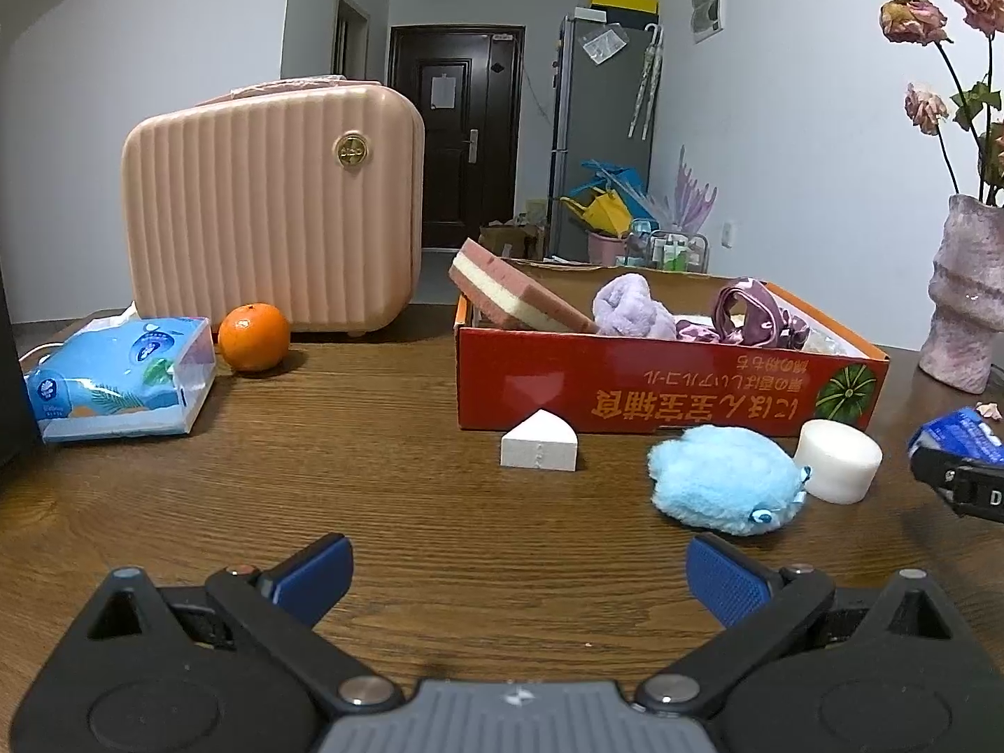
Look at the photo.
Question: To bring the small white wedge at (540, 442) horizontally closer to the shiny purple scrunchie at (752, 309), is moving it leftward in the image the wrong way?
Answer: Yes

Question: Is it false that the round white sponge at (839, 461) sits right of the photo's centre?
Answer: No

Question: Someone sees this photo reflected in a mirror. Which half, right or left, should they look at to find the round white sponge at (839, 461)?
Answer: Left

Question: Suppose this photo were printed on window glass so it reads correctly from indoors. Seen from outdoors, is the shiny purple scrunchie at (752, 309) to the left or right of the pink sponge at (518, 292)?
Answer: Left

